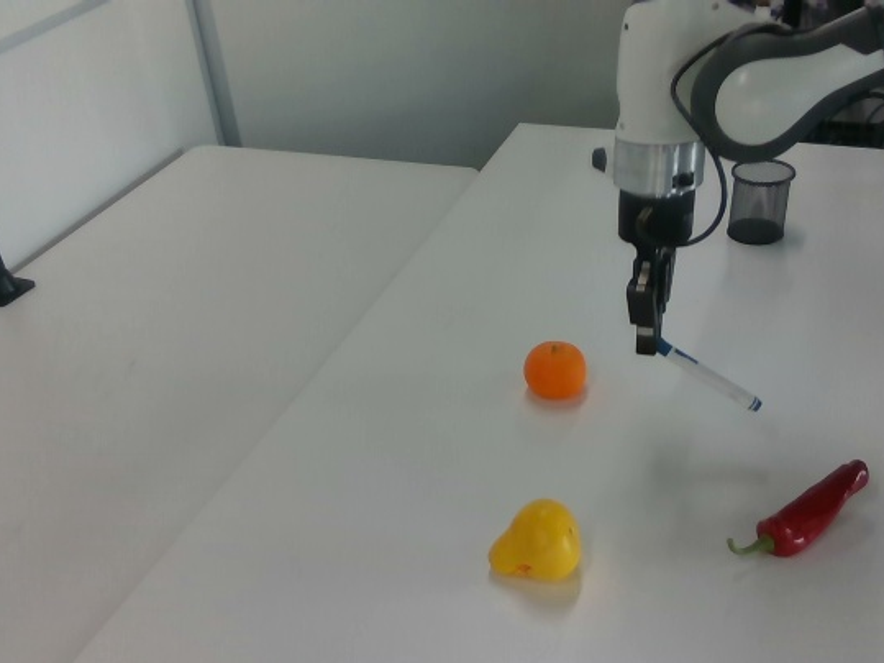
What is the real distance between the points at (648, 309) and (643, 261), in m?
0.05
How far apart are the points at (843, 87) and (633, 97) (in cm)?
19.5
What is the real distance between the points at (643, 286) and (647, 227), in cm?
5.7
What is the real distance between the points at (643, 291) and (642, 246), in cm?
4.5
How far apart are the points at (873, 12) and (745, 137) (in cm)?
13.0
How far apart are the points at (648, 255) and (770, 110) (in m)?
0.21
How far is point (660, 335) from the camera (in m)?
1.07
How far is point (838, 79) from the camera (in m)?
0.80
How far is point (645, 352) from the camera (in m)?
1.06
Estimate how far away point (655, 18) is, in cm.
88.7
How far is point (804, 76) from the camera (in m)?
0.80
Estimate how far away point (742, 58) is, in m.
0.81
